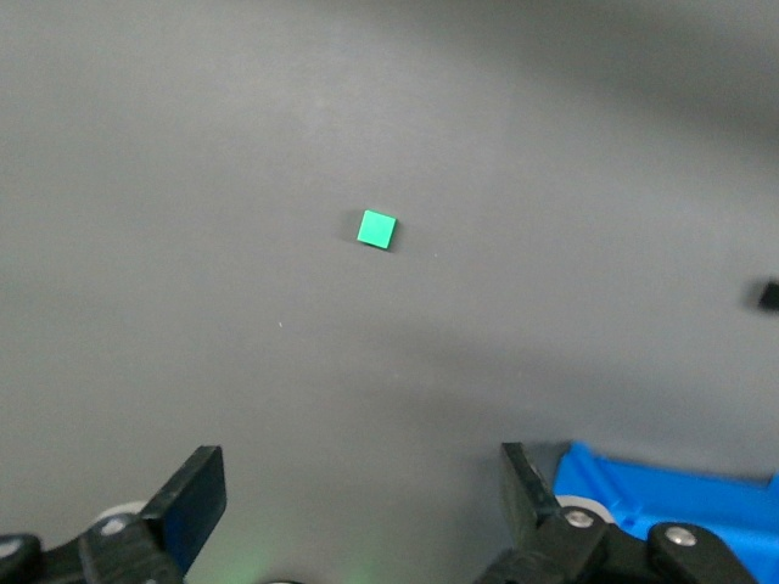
> Quick check: the green cube located at (376,229) wider than 6 centimetres? Return a boolean.
false
> What distance separates the blue plastic bin located at (657,492) from the green cube located at (376,229), in centimeters?
44.9
